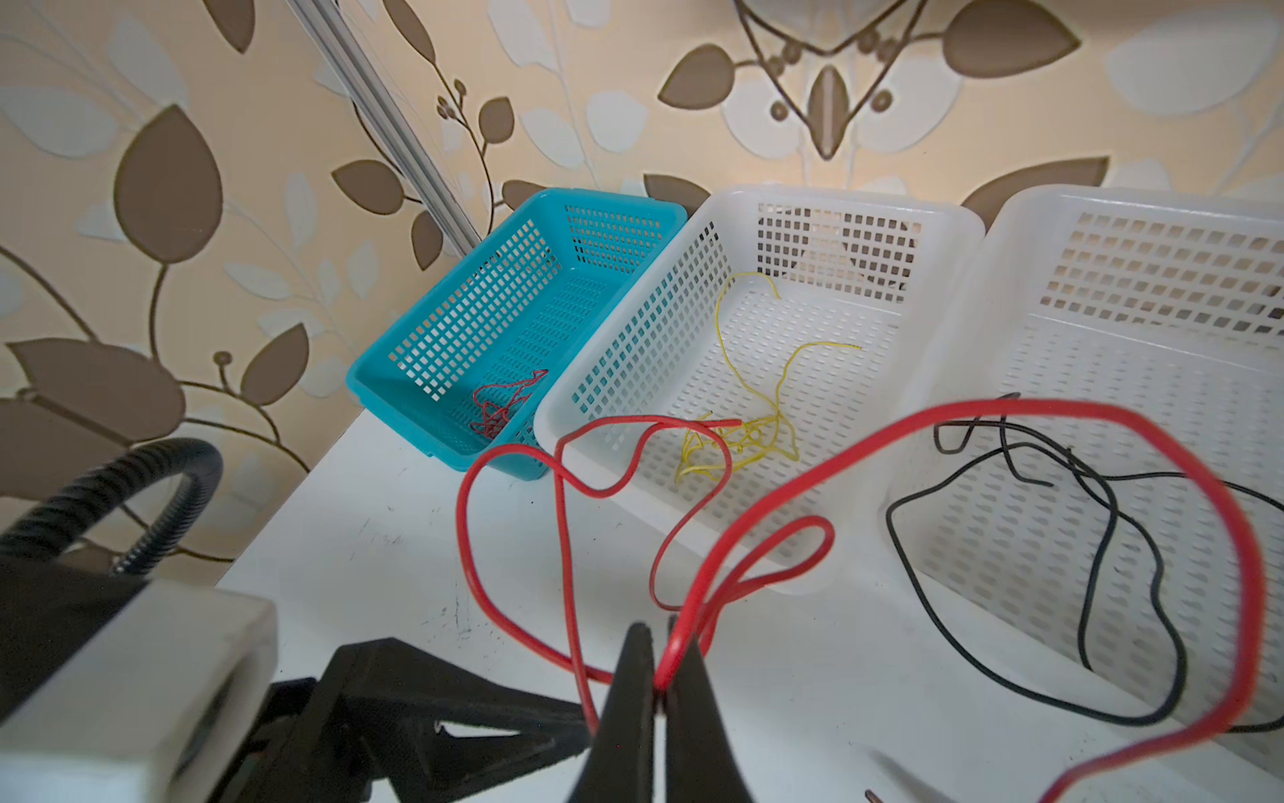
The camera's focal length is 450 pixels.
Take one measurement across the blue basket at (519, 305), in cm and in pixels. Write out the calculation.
Physical size ~ 35.2 cm
Edge pixels: (408, 439), (649, 199)
Apparent size = sqrt((649 - 408)**2 + (439 - 199)**2) = 340 px
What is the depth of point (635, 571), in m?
0.386
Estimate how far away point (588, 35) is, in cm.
44.5
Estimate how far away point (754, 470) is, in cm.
40.5
